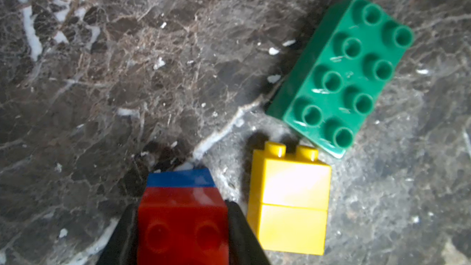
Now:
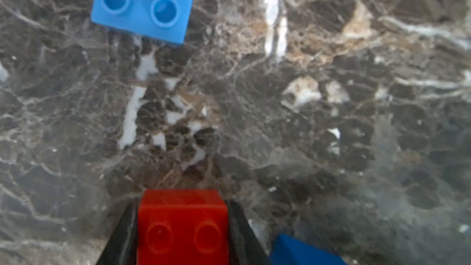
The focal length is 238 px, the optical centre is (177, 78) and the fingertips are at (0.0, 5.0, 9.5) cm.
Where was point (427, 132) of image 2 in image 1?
out of view
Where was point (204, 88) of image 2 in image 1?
out of view
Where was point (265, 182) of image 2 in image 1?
[155, 23]
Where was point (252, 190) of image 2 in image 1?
[149, 34]
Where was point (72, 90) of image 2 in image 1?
out of view
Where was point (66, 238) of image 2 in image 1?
[29, 151]
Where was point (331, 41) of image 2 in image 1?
out of view
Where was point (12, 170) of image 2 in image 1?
out of view
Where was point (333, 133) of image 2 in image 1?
out of view
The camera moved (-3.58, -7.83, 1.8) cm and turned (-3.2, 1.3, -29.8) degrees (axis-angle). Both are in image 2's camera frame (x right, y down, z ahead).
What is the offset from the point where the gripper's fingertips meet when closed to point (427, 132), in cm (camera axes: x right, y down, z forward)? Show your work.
Match in image 1: out of view, so can't triangulate
Depth by eye ≈ 10.5 cm
Right of the camera ≈ 11.1 cm
Down from the camera ≈ 2.2 cm
From the fingertips = (right, down, depth) - fingertips = (11.1, 2.2, 10.5) - (0.0, 5.0, 9.5) = (11.1, -2.8, 1.0) cm
Is that point where the fingertips would close? no
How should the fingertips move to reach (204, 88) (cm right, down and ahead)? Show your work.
Match in image 1: out of view, so can't triangulate
Depth by eye ≈ 10.0 cm
Right of the camera = (x - centre x) · depth / focal length = (204 - 177) · 10.0 / 238 = 1.1 cm
Down from the camera = (y - centre y) · depth / focal length = (88 - 78) · 10.0 / 238 = 0.4 cm
From the fingertips = (right, down, depth) - fingertips = (1.1, 0.4, 10.0) - (0.0, 5.0, 9.5) = (1.1, -4.6, 0.5) cm
Is that point where the fingertips would close? no
